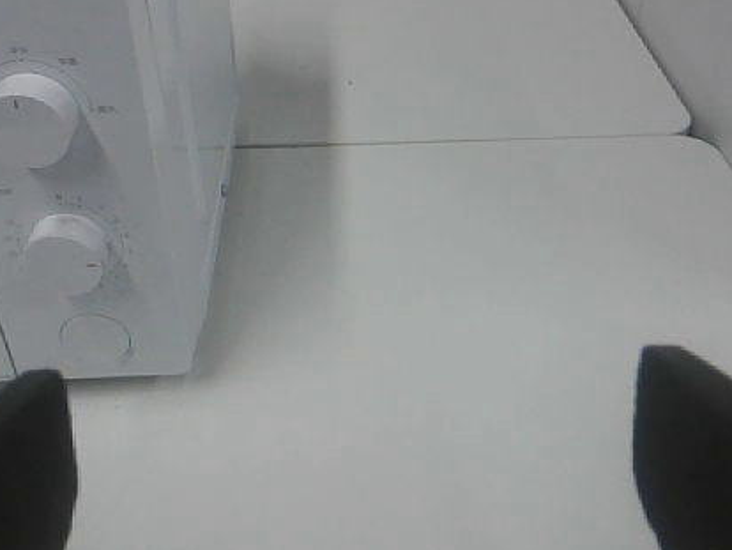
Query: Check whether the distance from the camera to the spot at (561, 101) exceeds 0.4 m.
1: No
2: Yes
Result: 2
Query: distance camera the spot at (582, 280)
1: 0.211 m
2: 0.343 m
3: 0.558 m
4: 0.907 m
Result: 3
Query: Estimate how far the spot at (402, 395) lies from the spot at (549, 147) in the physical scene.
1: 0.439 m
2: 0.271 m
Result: 2
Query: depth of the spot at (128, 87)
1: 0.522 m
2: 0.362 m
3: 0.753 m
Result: 2
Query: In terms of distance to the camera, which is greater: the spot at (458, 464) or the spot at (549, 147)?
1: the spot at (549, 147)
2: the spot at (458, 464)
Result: 1
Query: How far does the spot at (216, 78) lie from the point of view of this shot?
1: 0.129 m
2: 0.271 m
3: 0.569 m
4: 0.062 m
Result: 3
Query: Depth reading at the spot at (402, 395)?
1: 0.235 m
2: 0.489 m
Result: 2
